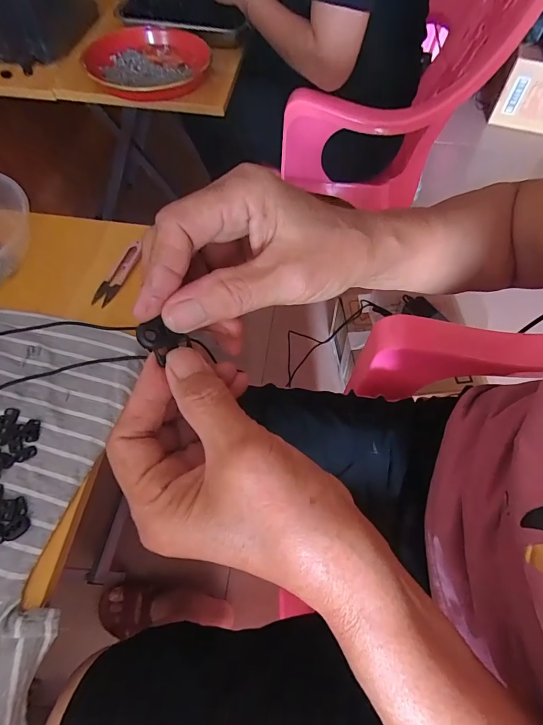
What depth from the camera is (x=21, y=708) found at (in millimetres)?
292

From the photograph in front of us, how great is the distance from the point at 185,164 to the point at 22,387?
29.82 inches

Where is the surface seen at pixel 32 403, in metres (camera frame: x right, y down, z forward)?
(-0.239, 0.042, 0.394)

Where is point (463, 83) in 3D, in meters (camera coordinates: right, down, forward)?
(0.329, -0.472, 0.627)

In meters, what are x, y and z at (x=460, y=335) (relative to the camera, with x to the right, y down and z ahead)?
(0.224, -0.032, 0.429)

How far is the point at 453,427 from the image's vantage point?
37.2 cm

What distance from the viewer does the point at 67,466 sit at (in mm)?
361

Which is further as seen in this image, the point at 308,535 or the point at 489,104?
the point at 489,104

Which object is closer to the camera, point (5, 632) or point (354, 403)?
point (5, 632)

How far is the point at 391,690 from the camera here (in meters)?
0.145

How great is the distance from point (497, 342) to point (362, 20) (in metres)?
0.522

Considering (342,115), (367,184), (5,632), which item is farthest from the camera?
(367,184)

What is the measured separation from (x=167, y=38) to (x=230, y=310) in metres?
0.836

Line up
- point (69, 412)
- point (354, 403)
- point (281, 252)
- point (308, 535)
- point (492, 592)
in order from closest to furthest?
1. point (308, 535)
2. point (281, 252)
3. point (492, 592)
4. point (69, 412)
5. point (354, 403)

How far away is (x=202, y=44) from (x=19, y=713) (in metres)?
0.985

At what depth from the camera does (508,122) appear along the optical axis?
1.534m

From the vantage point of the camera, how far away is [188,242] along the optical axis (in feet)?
0.554

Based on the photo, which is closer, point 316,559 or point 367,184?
point 316,559

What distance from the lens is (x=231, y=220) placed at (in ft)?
0.569

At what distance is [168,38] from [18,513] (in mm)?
846

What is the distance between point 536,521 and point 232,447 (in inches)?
6.92

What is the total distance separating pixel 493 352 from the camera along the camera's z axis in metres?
0.432

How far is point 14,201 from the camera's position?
0.530 m
